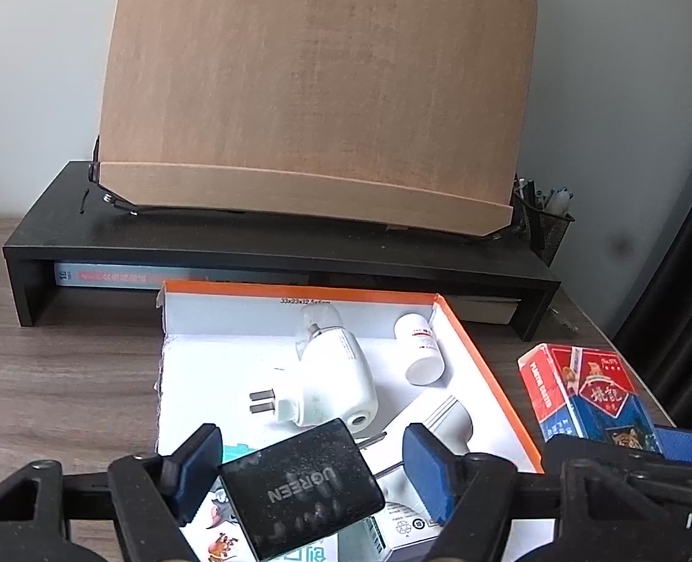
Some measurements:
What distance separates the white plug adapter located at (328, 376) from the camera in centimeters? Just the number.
28.0
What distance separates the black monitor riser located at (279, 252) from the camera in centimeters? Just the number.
34.5
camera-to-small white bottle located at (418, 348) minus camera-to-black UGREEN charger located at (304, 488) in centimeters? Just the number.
23.7
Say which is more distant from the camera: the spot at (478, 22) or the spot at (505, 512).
spot at (478, 22)
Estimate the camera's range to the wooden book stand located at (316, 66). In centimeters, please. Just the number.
36.2
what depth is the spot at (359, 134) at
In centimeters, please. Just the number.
39.1
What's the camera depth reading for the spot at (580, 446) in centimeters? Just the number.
14.0
